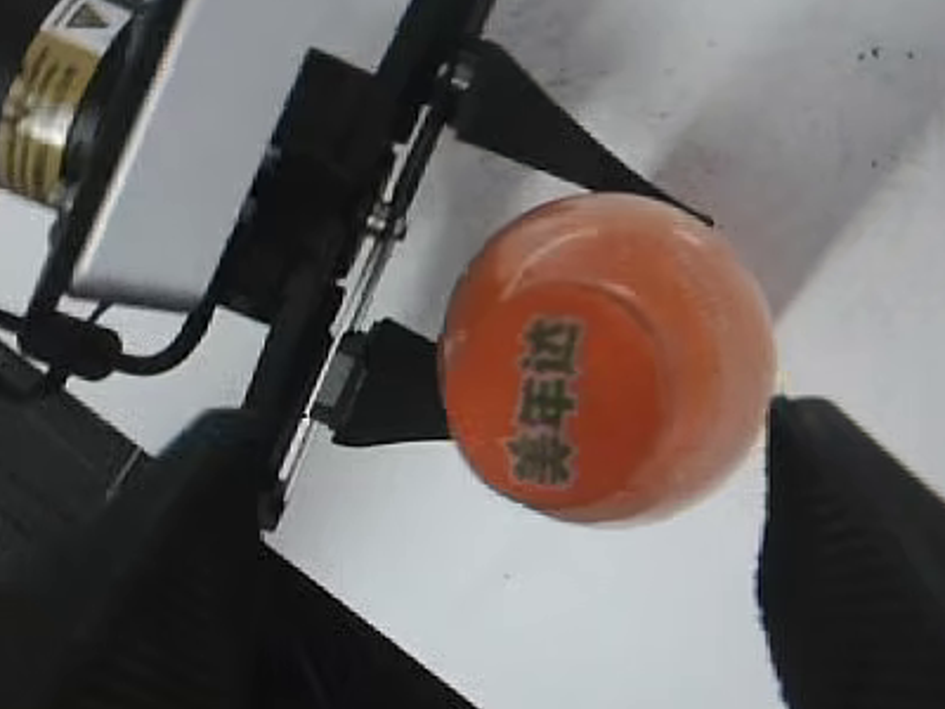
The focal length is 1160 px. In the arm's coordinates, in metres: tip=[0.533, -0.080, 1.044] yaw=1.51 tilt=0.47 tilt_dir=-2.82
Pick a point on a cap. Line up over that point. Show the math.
Cap: pixel (591, 365)
Going straight down, the gripper lands at: (559, 442)
Gap right in the picture ≈ 0.004 m
Gap up in the picture ≈ 0.010 m
Picture right, in the arm's axes = (cos(yaw), sin(yaw)) = (cos(1.51), sin(1.51)) = (0.061, 0.998)
Picture up, in the arm's axes = (-sin(yaw), cos(yaw)) = (-0.998, 0.061)
Move = gap right × picture right + gap up × picture up = 0.004 × (0.061, 0.998) + 0.010 × (-0.998, 0.061) = (-0.010, 0.005) m
Target = tip + move = (0.533, -0.080) + (-0.010, 0.005) = (0.523, -0.075) m
Distance to move = √((-0.010)² + 0.005²) = 0.011 m
Already lined up (within 0.02 m)? 0.011 < 0.02, so yes
